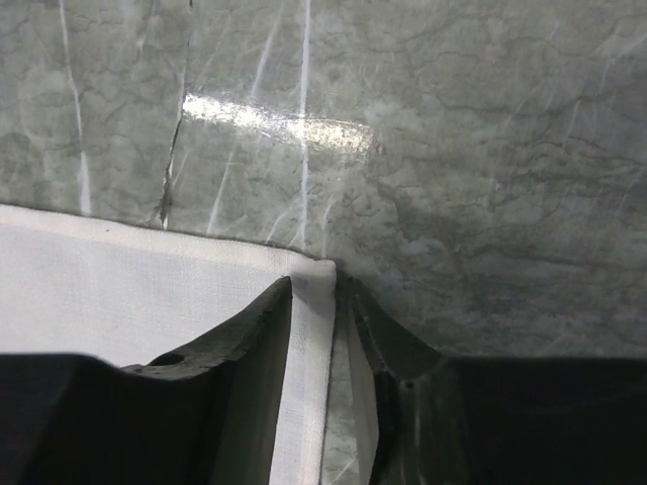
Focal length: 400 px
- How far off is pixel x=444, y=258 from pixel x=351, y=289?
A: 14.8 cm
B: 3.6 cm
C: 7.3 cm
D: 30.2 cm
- B
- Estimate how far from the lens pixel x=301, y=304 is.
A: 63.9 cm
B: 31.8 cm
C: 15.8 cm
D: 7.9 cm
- C
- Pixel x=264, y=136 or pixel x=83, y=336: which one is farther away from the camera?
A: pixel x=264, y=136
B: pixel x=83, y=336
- B
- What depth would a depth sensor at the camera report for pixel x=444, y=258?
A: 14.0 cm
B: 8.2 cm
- A
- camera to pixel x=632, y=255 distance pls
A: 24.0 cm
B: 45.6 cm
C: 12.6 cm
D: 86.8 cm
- C
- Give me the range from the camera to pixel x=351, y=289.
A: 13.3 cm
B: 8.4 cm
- A
